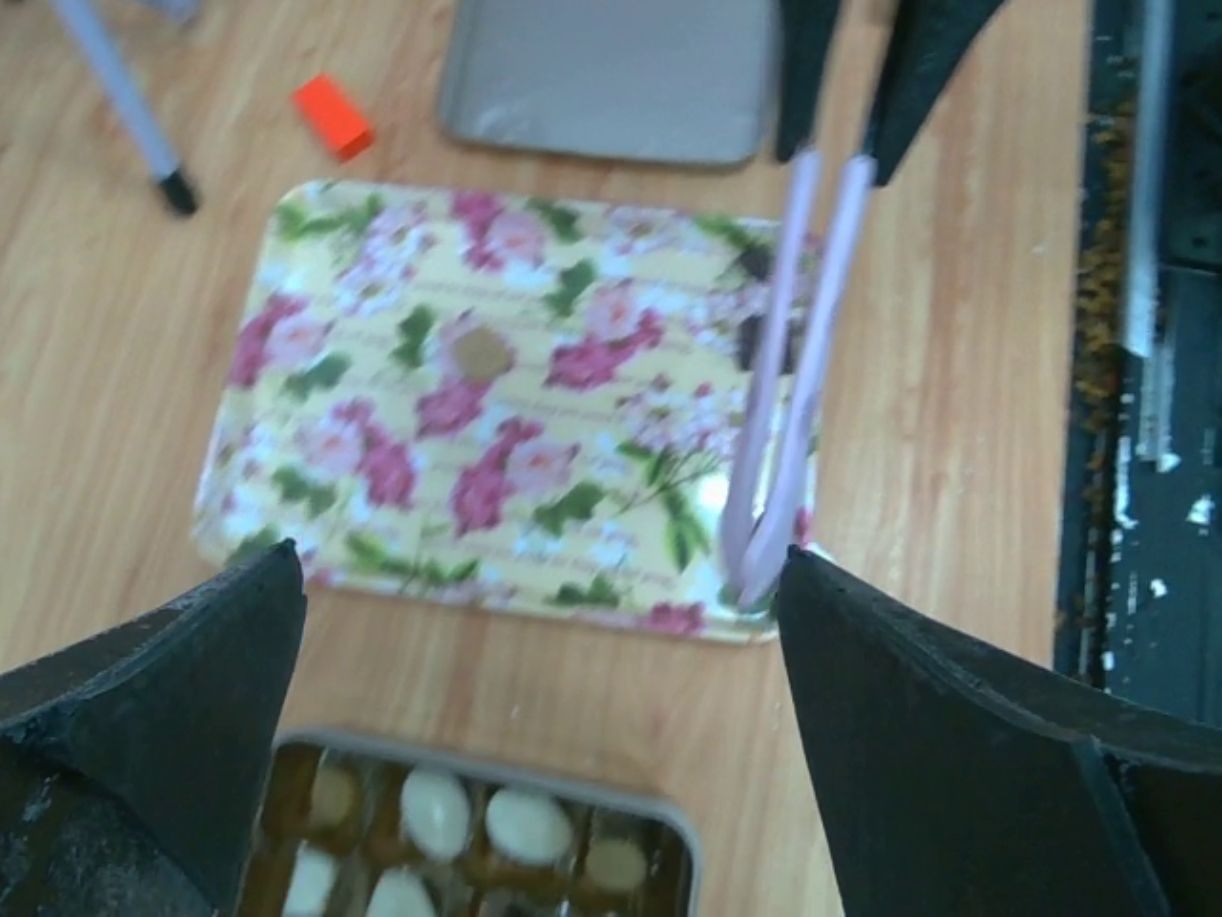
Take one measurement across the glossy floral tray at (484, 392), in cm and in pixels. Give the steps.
Physical span ≈ 21.7 cm
Opposite edges: (480, 605), (525, 199)
Span in the image = sqrt((525 - 480)^2 + (605 - 199)^2) = 408 px
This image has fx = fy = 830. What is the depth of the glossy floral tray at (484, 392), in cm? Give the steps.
Depth = focal length * physical span / span in the image = 830 * 21.7 / 408 = 44.1 cm
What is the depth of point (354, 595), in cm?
40.7
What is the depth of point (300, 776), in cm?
35.6
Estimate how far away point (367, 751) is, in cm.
33.5
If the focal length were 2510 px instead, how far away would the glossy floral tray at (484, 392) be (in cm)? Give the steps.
Depth = focal length * physical span / span in the image = 2510 * 21.7 / 408 = 133.5 cm
